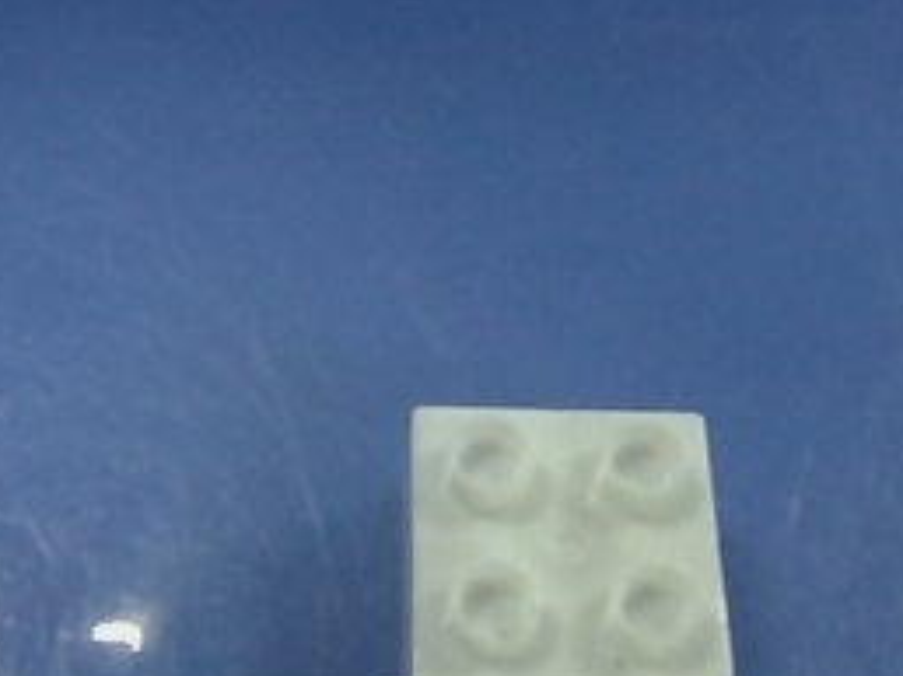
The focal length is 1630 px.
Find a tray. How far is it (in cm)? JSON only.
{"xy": [47, 103], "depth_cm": 21.9}
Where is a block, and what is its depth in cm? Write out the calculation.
Location: (568, 527)
Edge pixels: (409, 551), (717, 558)
Size in pixels = √((717 - 409)² + (558 - 551)²) = 308 px
Real size ≈ 3.2 cm
Depth = focal length × real size / size in pixels = 1630 × 3.2 / 308 = 16.9 cm
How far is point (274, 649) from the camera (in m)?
0.180
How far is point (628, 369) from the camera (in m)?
0.203
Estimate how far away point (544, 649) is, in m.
0.161
